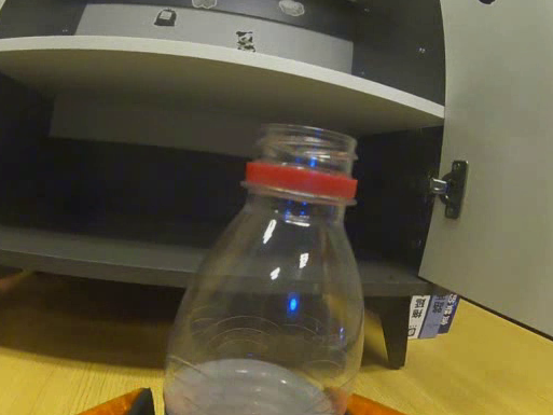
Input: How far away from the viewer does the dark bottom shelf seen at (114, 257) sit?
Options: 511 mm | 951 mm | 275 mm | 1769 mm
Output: 275 mm
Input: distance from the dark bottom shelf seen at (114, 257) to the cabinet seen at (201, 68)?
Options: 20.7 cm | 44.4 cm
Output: 20.7 cm
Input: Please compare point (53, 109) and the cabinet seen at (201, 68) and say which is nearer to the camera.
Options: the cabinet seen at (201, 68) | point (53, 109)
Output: the cabinet seen at (201, 68)
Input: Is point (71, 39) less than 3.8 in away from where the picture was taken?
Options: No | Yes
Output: No
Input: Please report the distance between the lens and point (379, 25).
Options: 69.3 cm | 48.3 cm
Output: 48.3 cm
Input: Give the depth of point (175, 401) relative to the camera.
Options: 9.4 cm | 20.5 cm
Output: 9.4 cm
